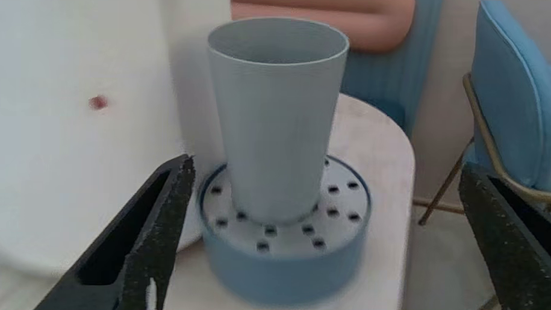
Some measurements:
the cup at (278, 112) range from camera (cm) = 22
the surface at (376, 41) or the surface at (135, 122) nearer camera = surface at (135, 122)
the surface at (353, 197) distance to camera (cm) = 30
measured depth of the surface at (364, 214) (cm) = 28
sensor-to-surface at (221, 182) distance (cm) = 31
the surface at (500, 279) z distance from camera (cm) = 10
